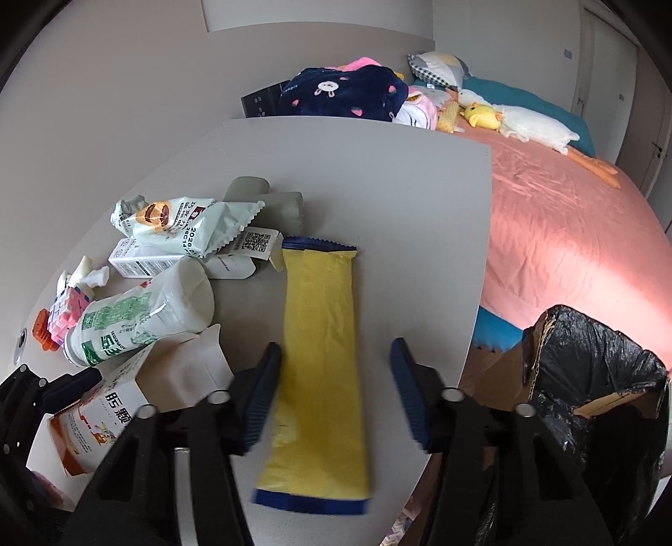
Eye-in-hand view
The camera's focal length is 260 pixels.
In camera coordinates, the surface at (x=283, y=395) has a depth of 0.102 m.
By my estimate, the surface at (x=302, y=351) is 0.111 m from the camera.
The picture puts the surface at (x=316, y=483) at a depth of 0.079 m.
By my estimate, the surface at (x=324, y=468) is 0.083 m from the camera.
A string stretched from the surface at (x=315, y=245) to the surface at (x=283, y=395) would measure 0.087 m.
